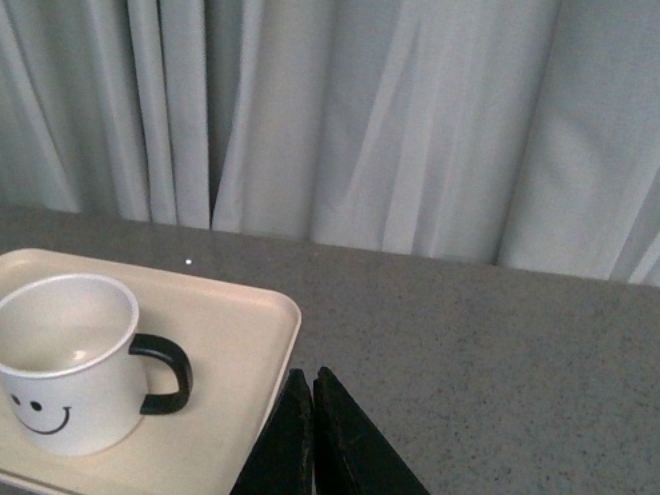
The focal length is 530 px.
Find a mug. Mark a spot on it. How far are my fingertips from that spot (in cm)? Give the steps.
Where the fingertips would meet: pixel (310, 384), depth ≈ 10.0 cm
Mug: pixel (59, 339), depth ≈ 37.3 cm
Forward = object depth − fingertip depth = 37.3 − 10.0 = 27.3 cm
Right of the fingertips ≈ -15.5 cm
Down from the fingertips ≈ 3.0 cm
Straight-line distance = √(forward² + right² + down²) = √(27.3² + (-15.5)² + 3.0²) = 31.5 cm
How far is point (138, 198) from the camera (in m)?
0.589
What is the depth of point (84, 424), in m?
0.321
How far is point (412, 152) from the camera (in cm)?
46.8
